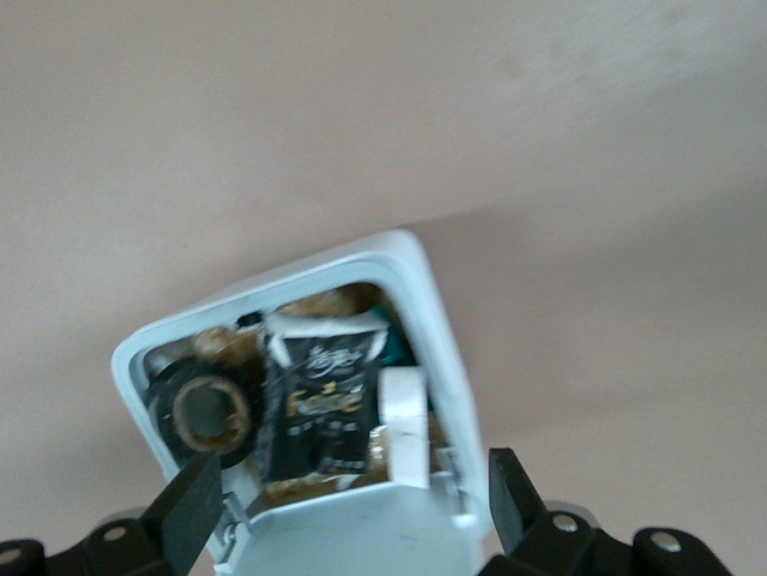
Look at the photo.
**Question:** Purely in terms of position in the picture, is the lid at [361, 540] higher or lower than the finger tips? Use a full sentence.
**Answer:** The lid at [361, 540] is lower in the picture.

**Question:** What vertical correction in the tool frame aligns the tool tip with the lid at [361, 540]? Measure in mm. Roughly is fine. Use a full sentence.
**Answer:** In the tool frame, the up-or-down offset from the tool line to the lid at [361, 540] is 84 millimetres down.

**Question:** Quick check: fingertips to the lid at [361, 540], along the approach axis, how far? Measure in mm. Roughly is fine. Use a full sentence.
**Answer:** Along the tool axis, the lid at [361, 540] sits beyond the tool tip by 75 millimetres.

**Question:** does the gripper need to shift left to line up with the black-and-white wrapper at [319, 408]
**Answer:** yes

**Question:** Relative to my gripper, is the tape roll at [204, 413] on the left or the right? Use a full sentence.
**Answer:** To bring the tool in line with the tape roll at [204, 413], nudge it left.

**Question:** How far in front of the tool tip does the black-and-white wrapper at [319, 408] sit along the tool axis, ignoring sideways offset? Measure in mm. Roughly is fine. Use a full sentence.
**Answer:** Along the tool axis, the black-and-white wrapper at [319, 408] sits beyond the tool tip by 79 millimetres.

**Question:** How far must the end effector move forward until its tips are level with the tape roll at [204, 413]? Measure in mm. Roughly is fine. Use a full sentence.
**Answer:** Ignoring sideways offset, the tape roll at [204, 413] is ahead of the fingertips along the gripper's axis by 76 millimetres.

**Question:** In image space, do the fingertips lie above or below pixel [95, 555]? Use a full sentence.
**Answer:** In the image, the fingertips are above pixel [95, 555].

